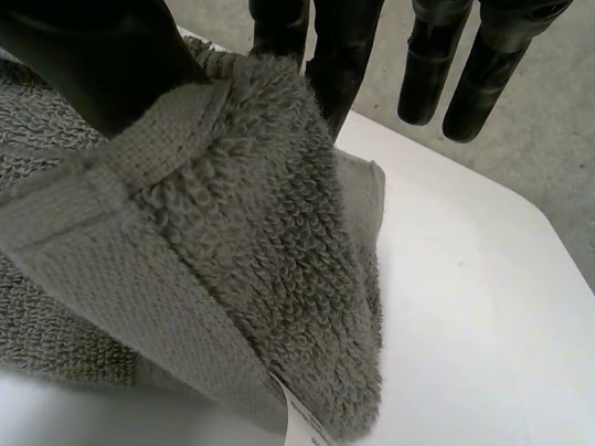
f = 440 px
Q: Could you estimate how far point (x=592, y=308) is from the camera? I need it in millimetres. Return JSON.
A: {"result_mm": 387}
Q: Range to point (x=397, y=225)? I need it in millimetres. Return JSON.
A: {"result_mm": 389}
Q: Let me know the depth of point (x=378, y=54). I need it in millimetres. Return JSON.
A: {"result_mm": 557}
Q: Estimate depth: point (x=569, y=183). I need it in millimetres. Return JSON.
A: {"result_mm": 573}
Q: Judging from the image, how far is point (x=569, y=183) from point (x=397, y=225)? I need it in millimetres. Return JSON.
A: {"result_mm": 329}
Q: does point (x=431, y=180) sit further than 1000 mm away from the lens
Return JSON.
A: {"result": false}
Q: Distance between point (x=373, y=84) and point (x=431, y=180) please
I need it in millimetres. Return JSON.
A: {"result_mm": 157}
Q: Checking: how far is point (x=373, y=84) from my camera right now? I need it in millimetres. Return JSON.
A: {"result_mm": 574}
